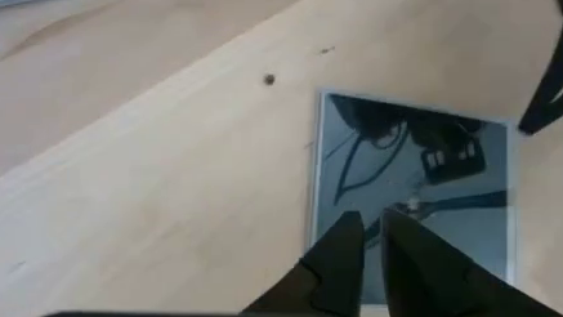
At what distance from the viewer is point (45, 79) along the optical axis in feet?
0.717

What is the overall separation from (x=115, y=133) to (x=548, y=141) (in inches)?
11.65

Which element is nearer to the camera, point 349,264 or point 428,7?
point 349,264

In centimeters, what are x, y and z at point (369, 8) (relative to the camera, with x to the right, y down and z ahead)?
(5.8, -9.9, 27.1)

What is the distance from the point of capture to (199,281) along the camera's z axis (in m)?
0.225

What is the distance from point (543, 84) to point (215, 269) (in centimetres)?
21.5

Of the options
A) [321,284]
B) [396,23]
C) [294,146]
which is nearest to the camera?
[321,284]

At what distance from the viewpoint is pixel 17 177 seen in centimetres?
21.0

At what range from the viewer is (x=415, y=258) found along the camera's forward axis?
0.241ft

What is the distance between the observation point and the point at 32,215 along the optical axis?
8.27 inches

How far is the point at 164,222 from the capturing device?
0.224 m

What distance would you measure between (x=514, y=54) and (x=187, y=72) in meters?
0.237

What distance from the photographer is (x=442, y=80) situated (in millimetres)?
279

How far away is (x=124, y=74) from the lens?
0.228 meters

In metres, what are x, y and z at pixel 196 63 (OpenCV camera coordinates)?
(-0.047, -0.053, 0.238)

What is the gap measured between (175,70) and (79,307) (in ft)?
0.424

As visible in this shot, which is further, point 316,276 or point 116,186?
point 116,186

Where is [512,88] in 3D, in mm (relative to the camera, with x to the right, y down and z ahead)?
(171, -52, 294)

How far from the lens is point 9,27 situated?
0.217 meters

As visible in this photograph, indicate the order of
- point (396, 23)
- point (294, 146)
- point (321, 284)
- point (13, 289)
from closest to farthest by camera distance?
point (321, 284)
point (13, 289)
point (294, 146)
point (396, 23)

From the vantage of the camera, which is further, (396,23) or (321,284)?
(396,23)

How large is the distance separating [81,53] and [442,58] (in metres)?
0.223

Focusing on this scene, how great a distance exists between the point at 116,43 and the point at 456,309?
22.2 centimetres
